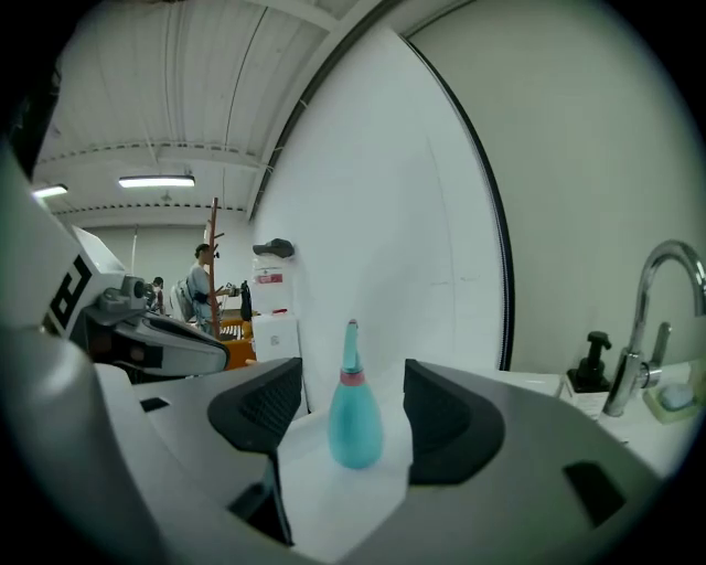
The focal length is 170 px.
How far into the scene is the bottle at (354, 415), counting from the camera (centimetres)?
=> 17.5 centimetres.
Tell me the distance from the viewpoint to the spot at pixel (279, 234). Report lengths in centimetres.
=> 140.2 centimetres.
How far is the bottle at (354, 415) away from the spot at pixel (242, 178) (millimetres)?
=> 3220 millimetres.
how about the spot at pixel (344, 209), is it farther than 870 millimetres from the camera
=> No.
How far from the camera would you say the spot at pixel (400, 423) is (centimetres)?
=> 22.8 centimetres.
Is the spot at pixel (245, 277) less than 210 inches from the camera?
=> Yes.
